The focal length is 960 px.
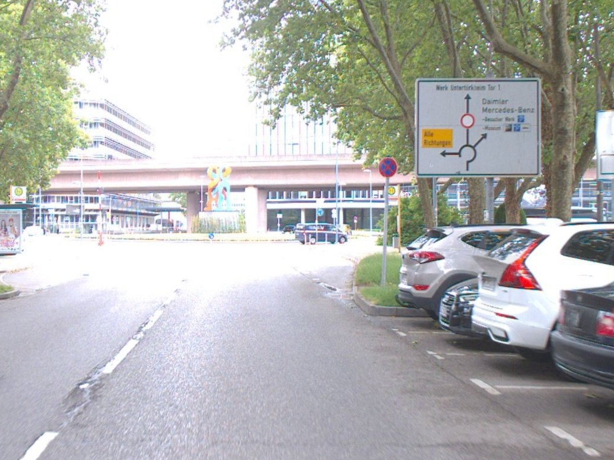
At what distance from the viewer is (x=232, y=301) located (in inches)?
800

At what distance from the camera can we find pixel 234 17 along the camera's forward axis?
3097cm

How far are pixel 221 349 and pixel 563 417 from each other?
17.5 ft

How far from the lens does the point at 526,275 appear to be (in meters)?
10.3

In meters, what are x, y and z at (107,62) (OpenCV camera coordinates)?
(-7.85, -6.30, 37.47)

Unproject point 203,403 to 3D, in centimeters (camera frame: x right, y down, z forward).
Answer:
(-91, 146, 844)

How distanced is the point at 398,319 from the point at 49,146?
171ft

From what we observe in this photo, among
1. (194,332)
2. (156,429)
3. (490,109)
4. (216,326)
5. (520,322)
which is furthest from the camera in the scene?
(490,109)

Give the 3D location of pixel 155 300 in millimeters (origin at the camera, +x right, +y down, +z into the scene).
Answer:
(-3213, 1433, 20325)

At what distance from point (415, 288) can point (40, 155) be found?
51024mm

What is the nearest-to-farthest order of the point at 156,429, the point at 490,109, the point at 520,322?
the point at 156,429
the point at 520,322
the point at 490,109

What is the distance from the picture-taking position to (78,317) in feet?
55.1

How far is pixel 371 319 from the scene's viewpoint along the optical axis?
16702 millimetres

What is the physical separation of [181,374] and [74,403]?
195 centimetres

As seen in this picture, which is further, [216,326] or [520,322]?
[216,326]

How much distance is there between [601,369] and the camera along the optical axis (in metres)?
8.02

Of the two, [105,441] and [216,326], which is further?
[216,326]

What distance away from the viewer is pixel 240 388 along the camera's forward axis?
9.24 m

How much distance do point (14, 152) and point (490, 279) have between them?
57.6 m

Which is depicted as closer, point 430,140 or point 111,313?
point 111,313

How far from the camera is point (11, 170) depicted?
63424 mm

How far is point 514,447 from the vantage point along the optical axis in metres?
6.96

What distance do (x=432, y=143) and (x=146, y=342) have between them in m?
8.74
